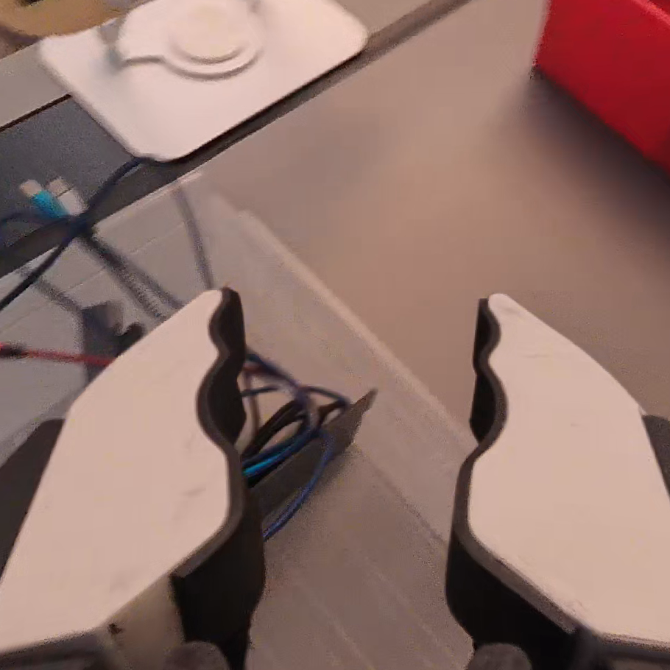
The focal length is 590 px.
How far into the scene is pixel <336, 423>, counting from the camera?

28.1 cm

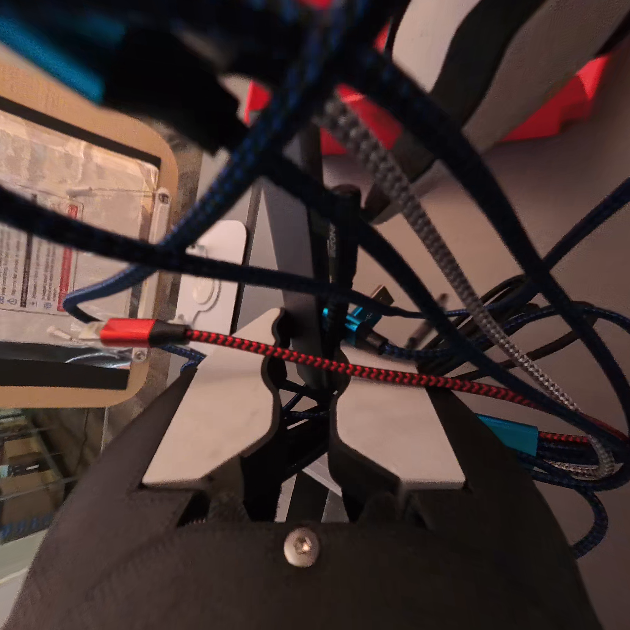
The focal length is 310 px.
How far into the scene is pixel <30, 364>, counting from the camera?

33.2 cm

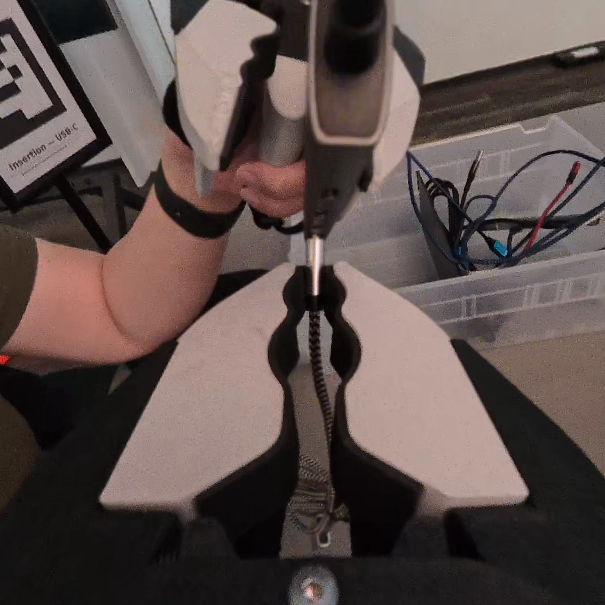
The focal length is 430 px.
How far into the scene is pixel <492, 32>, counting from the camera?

244.4 cm

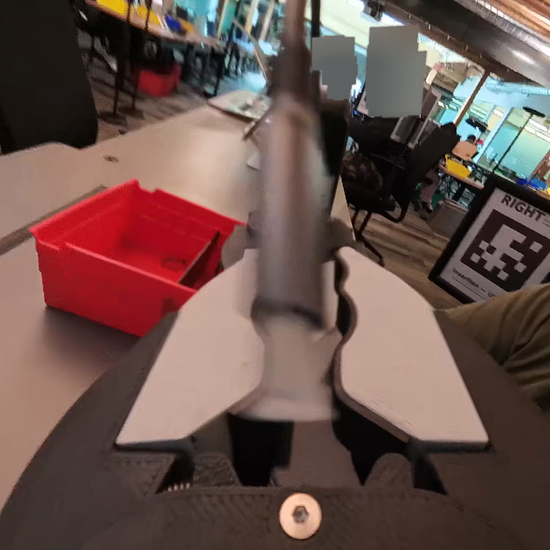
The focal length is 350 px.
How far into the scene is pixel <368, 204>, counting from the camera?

224.6 cm

